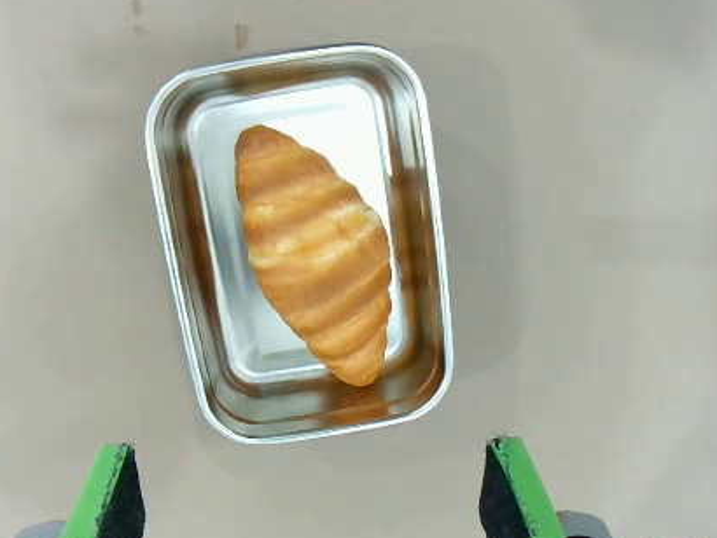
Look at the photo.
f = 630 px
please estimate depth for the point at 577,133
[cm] 34 cm or so.
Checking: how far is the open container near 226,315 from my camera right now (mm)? About 343 mm.
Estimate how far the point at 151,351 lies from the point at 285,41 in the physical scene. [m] Straight line: 0.19 m.
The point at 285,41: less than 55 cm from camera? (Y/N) Y
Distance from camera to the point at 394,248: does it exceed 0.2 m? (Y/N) Y
